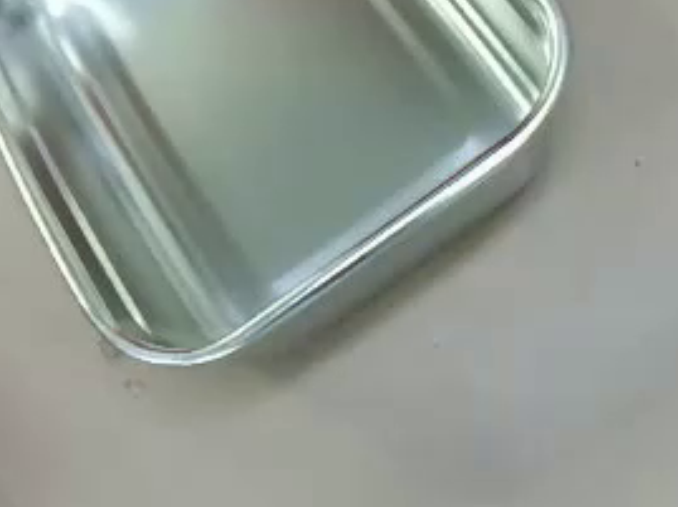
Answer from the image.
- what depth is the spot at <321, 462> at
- 9.5 inches
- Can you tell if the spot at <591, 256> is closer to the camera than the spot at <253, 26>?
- yes
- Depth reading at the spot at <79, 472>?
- 10.3 inches
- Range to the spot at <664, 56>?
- 9.6 inches
